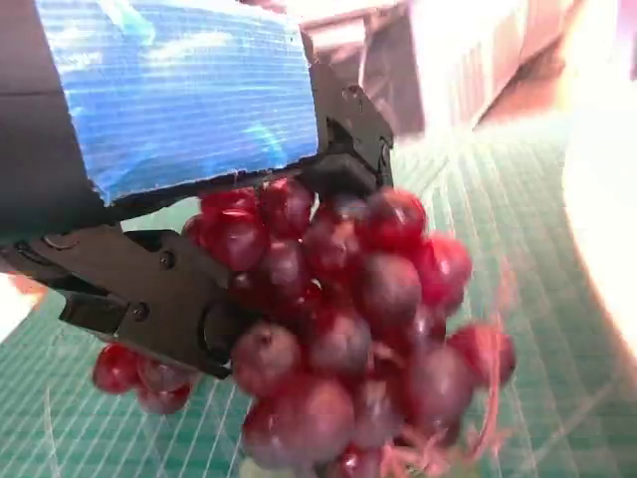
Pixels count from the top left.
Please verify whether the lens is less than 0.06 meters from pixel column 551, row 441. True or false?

False.

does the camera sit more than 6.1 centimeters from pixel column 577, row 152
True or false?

True.

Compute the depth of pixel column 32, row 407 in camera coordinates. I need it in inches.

About 7 inches.

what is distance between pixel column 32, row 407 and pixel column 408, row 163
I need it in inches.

About 11 inches.

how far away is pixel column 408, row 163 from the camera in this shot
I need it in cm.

About 29 centimeters.

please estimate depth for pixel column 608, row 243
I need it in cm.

About 9 centimeters.

